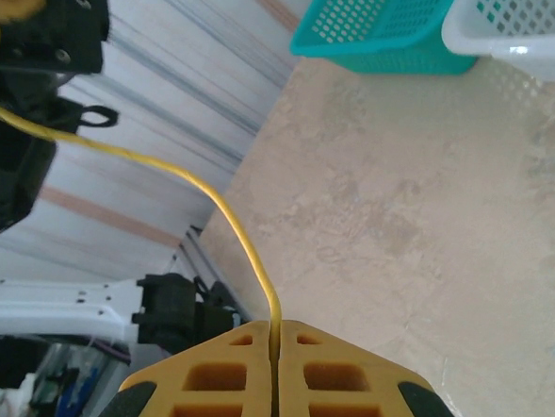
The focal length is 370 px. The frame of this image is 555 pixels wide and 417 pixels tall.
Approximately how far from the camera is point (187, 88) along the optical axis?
71.1 cm

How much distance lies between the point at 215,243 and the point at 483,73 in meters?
0.499

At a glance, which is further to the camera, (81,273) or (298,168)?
(81,273)

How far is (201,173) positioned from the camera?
0.781 metres

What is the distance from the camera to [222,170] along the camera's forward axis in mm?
801

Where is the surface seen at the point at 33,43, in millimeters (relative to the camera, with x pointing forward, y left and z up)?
(152, 102, 69)

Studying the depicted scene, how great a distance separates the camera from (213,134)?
0.766 m

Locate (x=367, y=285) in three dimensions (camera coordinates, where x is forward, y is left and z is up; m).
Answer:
(0.400, -0.097, -0.082)

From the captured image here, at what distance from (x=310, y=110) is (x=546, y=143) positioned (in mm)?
369

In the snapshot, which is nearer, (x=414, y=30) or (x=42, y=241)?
(x=414, y=30)

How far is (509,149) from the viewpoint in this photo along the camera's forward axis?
338 mm

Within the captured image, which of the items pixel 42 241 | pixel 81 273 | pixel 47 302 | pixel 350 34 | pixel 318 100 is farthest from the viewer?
pixel 81 273

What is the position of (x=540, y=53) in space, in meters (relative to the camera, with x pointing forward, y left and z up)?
(0.239, -0.171, 0.101)

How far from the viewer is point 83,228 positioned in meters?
0.712

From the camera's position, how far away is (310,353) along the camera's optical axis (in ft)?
0.243

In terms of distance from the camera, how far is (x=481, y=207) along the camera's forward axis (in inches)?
13.33

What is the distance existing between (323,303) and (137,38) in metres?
0.550

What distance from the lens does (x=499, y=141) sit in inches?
13.71

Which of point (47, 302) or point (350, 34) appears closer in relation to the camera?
point (47, 302)

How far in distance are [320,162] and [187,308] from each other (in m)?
0.273

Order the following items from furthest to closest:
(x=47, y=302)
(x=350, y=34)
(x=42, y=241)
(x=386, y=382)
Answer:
(x=42, y=241) → (x=350, y=34) → (x=47, y=302) → (x=386, y=382)

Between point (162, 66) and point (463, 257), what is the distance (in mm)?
597

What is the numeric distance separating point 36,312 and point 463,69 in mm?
537
